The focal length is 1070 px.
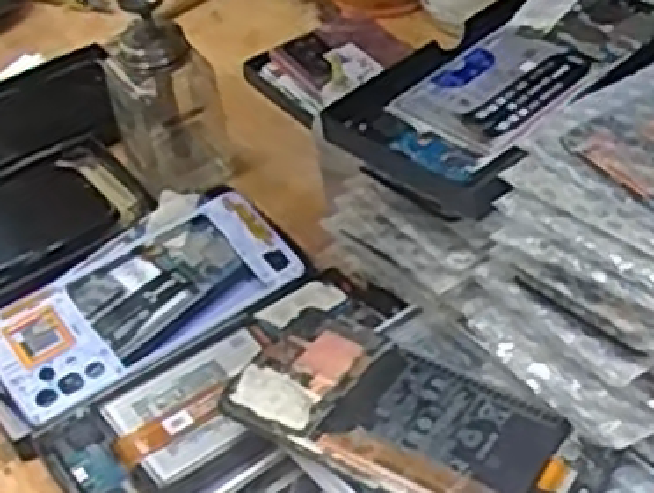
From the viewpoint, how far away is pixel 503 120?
471 mm

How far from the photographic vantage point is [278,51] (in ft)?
2.37

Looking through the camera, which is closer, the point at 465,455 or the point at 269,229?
the point at 465,455

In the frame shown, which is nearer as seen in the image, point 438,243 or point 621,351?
point 621,351

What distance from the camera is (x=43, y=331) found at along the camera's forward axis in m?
0.54

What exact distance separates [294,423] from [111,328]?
13.1 cm

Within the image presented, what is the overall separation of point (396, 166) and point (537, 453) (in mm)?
139

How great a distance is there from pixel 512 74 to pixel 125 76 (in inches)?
8.77

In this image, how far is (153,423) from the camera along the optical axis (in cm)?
49.3

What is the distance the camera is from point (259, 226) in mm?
581

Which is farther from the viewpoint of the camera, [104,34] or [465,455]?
[104,34]

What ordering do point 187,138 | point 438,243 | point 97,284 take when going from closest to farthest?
point 438,243
point 97,284
point 187,138

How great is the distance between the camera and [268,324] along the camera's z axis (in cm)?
53.6

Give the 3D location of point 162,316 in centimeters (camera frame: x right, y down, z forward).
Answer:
(-8.3, 3.5, 55.2)

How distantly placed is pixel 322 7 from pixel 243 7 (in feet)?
0.19

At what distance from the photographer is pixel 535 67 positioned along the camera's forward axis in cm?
49.4

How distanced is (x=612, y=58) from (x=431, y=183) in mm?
108

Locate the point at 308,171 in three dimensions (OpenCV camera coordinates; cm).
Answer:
(-1.1, -4.5, 64.9)

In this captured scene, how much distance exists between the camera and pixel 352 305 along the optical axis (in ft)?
1.78

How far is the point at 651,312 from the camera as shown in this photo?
39.0 centimetres

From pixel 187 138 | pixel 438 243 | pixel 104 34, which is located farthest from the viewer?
pixel 104 34

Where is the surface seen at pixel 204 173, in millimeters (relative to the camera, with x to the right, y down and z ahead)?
(-72, -43, 638)

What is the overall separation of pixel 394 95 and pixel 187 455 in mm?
188
